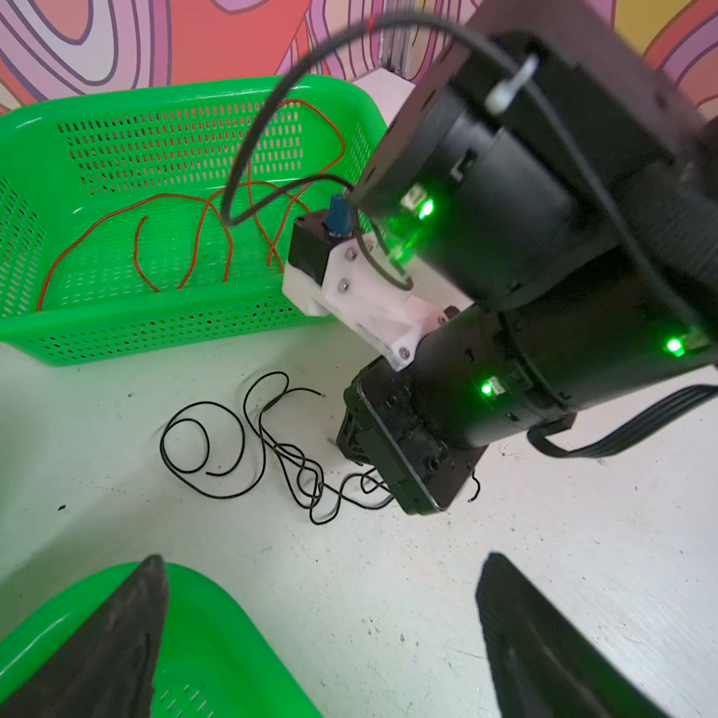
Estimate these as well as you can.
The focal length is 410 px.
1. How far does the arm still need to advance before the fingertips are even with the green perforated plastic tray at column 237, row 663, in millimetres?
38 millimetres
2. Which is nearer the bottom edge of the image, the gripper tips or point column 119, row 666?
point column 119, row 666
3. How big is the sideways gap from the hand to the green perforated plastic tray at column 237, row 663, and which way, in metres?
0.036 metres to the left
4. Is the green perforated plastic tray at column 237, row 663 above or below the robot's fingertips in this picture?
below
